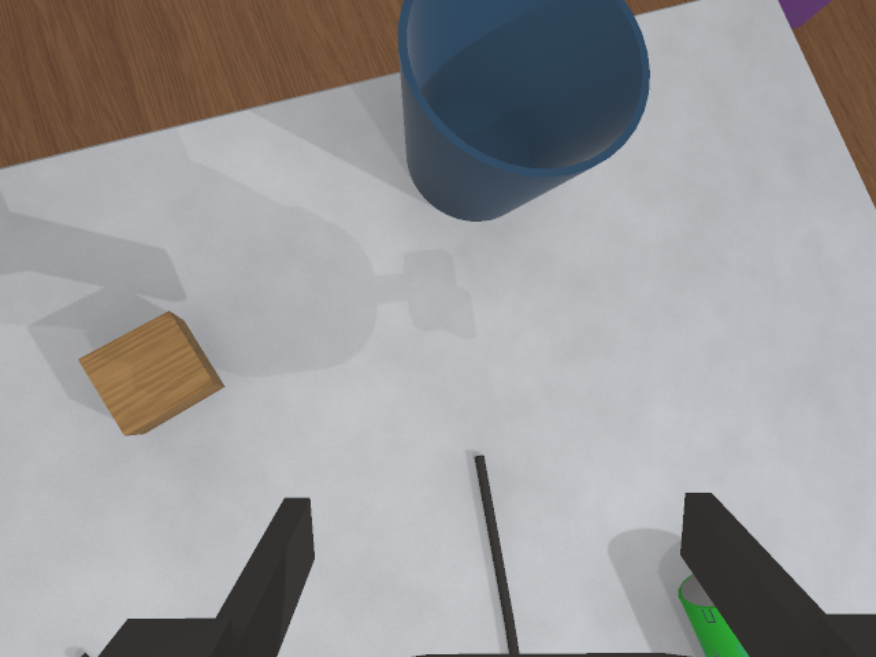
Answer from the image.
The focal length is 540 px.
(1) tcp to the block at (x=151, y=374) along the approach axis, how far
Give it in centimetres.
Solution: Looks like 7.2 cm.
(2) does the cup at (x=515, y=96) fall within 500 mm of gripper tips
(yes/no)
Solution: yes
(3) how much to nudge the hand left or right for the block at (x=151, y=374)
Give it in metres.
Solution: Roughly 0.121 m left.
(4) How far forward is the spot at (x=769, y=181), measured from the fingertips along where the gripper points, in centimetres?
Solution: Still 19.0 cm.
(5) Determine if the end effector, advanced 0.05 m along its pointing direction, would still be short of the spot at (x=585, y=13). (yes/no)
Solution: yes
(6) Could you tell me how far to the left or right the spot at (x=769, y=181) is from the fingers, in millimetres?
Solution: From here, 164 mm right.
